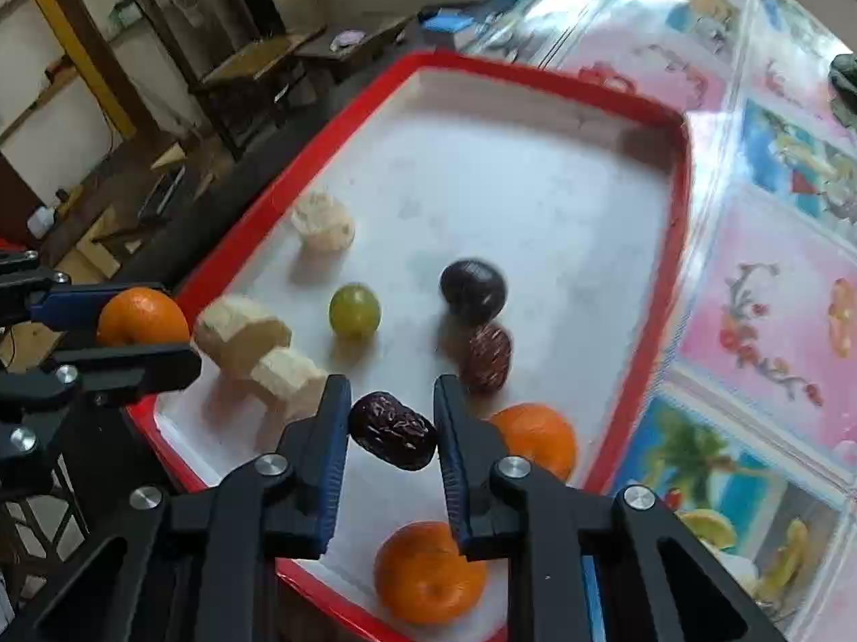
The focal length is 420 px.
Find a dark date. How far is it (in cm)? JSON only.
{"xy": [392, 429], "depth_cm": 11.0}
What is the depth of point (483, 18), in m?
0.36
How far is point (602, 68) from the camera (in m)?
0.26
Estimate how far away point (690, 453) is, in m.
0.12
